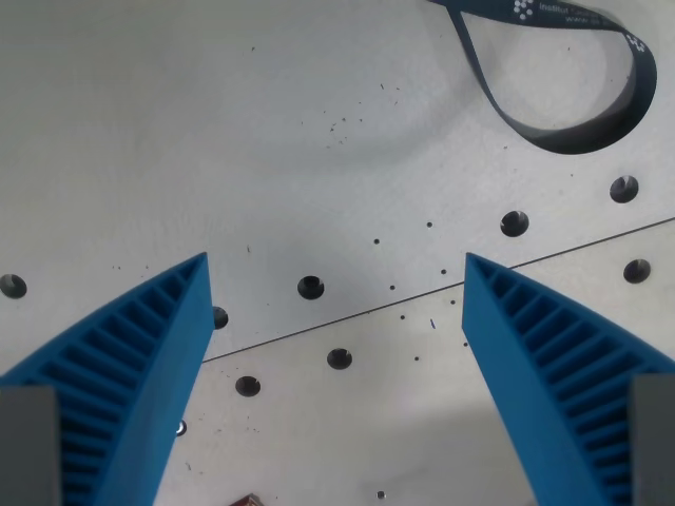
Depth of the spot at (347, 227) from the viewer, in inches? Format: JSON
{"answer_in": 16.3}
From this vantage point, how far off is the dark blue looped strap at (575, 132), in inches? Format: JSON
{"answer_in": 15.4}
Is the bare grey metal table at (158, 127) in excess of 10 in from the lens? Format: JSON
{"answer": true}
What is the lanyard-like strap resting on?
It is resting on the grey metal surface.
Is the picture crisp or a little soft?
A little soft
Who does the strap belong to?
Can't tell from the photo
